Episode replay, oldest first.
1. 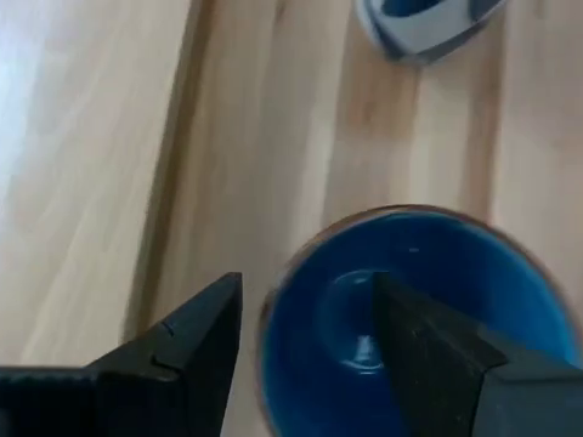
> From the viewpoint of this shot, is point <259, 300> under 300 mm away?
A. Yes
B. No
A. Yes
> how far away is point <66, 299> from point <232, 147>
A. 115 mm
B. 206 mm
A. 115 mm
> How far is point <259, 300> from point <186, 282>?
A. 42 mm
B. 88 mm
A. 42 mm
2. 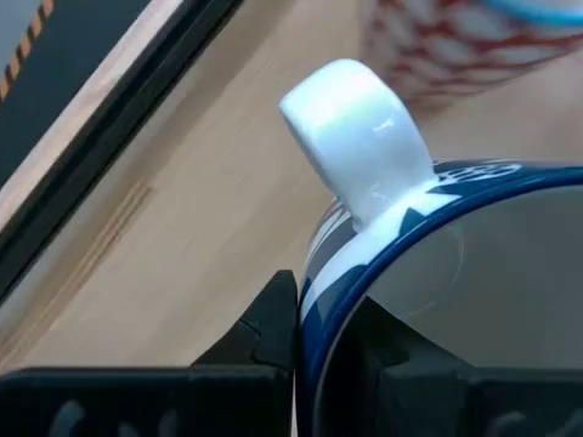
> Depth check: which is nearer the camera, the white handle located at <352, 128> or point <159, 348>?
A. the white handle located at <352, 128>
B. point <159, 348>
A. the white handle located at <352, 128>
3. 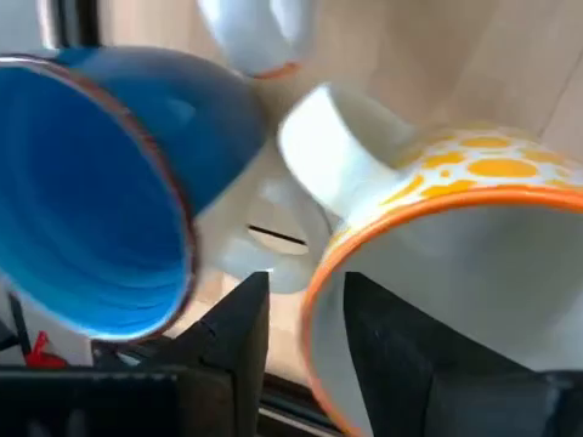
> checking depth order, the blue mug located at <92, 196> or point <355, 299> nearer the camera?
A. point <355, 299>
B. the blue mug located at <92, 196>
A. point <355, 299>
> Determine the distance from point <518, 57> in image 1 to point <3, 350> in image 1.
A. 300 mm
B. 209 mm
A. 300 mm
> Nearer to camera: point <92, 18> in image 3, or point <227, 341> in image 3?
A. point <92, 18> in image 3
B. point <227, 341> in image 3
B. point <227, 341> in image 3
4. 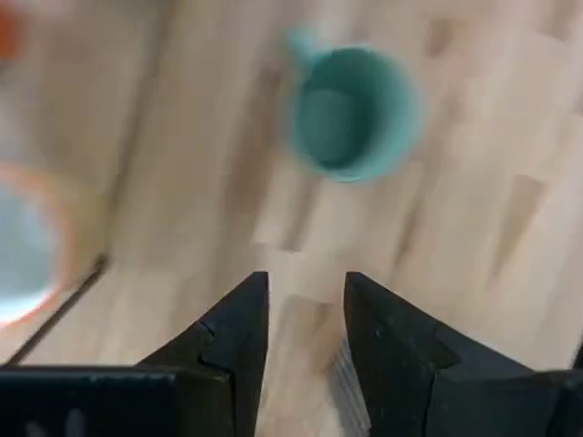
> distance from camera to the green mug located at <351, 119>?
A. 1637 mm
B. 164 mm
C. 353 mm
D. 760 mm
C. 353 mm
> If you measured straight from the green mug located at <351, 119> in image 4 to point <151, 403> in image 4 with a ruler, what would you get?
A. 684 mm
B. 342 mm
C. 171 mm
B. 342 mm
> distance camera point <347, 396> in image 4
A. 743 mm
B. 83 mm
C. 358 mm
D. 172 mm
C. 358 mm
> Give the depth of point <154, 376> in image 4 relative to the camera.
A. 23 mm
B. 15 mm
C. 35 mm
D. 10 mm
C. 35 mm
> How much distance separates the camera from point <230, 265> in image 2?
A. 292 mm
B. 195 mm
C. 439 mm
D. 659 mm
B. 195 mm
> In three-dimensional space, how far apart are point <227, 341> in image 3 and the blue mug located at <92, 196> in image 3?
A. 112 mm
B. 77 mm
A. 112 mm
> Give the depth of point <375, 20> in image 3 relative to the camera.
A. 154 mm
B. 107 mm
A. 154 mm
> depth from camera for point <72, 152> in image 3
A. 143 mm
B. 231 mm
A. 143 mm
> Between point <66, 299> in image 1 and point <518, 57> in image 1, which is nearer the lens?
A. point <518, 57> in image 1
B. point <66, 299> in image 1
B. point <66, 299> in image 1
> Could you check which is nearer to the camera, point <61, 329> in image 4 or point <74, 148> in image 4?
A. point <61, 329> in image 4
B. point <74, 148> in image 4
B. point <74, 148> in image 4
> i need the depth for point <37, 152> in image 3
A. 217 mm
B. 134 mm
B. 134 mm
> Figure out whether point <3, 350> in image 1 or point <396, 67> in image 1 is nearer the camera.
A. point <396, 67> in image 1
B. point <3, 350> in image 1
B. point <3, 350> in image 1
